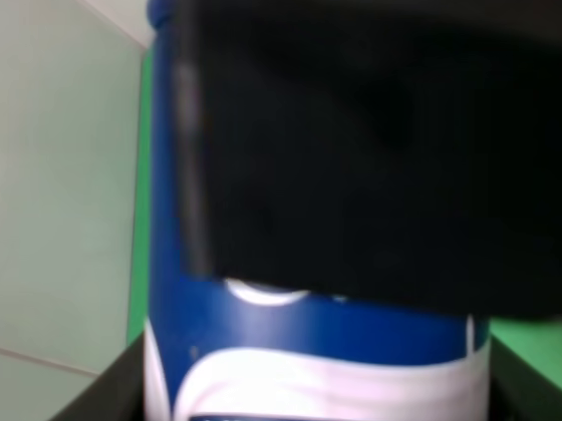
Which is farther away in this picture, the point at <39, 272> or the point at <77, 101>?

point at <77, 101>

Which is farther away in this picture, the point at <43, 262> or the point at <104, 113>?

point at <104, 113>

Which is farther away in this picture, the point at <106, 183> or the point at <11, 190>?

point at <106, 183>

